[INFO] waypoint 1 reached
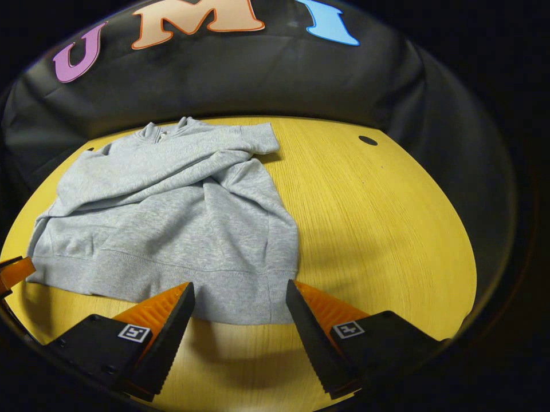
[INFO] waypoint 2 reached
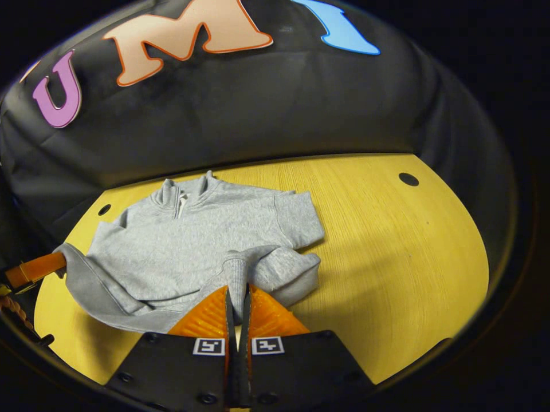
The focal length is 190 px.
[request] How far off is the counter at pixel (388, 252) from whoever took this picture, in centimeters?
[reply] That's 22.6 cm.
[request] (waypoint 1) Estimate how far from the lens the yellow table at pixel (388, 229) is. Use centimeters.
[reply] Looks like 21.4 cm.
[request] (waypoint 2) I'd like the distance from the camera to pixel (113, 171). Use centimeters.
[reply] Its depth is about 38.1 cm.
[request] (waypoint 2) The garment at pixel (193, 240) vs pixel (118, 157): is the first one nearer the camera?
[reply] yes
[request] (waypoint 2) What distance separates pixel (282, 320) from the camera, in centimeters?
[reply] I'd say 8.6 cm.
